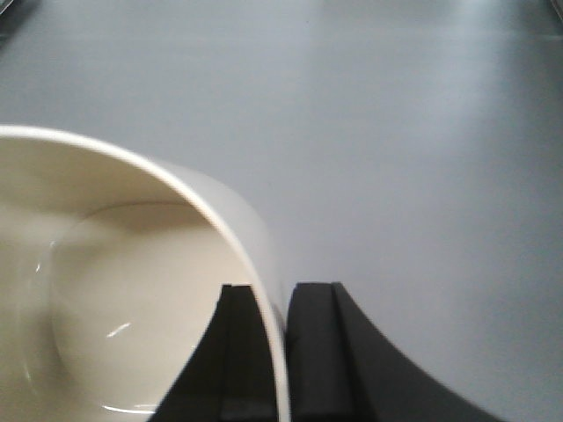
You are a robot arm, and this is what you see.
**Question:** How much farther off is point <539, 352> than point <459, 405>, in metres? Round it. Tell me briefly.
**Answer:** About 1.0 m further away.

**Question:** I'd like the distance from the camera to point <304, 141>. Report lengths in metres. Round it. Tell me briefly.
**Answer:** Approximately 1.6 m.

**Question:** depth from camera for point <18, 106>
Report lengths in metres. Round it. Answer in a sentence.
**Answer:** I'd say 1.7 m.

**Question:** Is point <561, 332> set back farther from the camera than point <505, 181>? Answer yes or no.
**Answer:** no

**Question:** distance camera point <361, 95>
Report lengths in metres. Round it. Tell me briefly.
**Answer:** Approximately 1.8 m.

